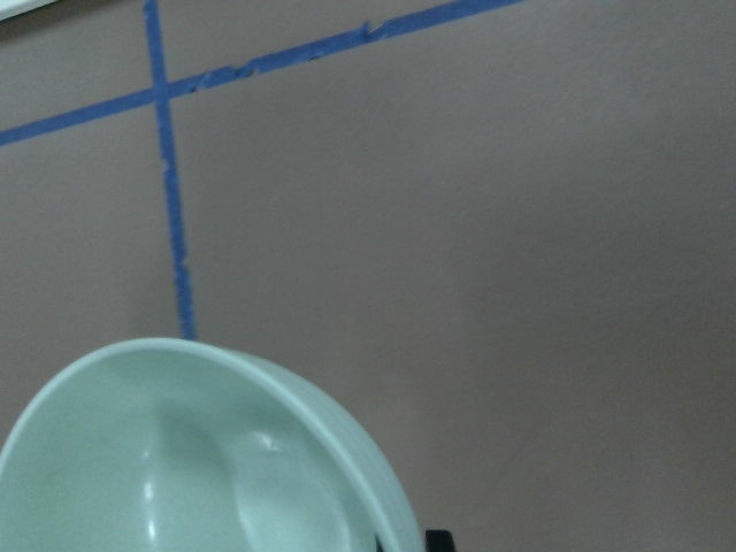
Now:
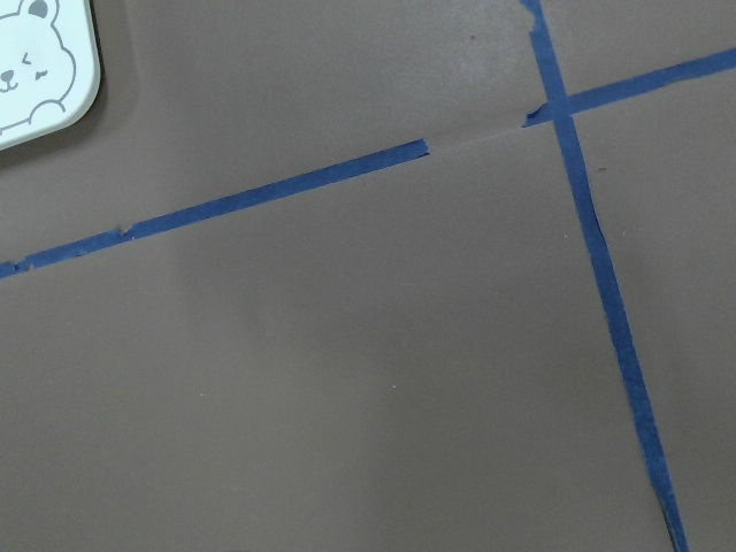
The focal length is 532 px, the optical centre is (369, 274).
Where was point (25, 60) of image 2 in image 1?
out of view
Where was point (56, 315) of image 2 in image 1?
[284, 124]
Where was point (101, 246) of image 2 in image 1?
[343, 47]
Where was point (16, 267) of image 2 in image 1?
[237, 72]
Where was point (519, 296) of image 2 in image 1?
out of view
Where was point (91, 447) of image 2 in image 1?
[317, 270]
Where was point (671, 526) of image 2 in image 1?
out of view
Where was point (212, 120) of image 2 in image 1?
out of view
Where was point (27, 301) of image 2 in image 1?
[249, 109]
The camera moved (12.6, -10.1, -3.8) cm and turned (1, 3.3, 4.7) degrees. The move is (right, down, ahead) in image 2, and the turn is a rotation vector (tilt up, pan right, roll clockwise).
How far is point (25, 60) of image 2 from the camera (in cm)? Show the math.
Match in image 1: out of view, so can't triangulate
Depth by eye: about 34.8 cm
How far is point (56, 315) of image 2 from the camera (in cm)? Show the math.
Match in image 1: (284, 124)
Lens distortion: small
Without the rotation = (284, 124) rotated by (-1, -3.3, -4.7) degrees = (241, 141)
Disparity in x = 241 - 56 = 185 px
Pixels from centre = 241 - 369 = -128 px
Depth = (focal length * move right - pixels from centre * move ahead) / disparity = (532 * 12.6 - (-128) * (-3.8)) / 185 = (6703.2 - 486.4) / 185 = 6216.8 / 185 = 33.6 cm
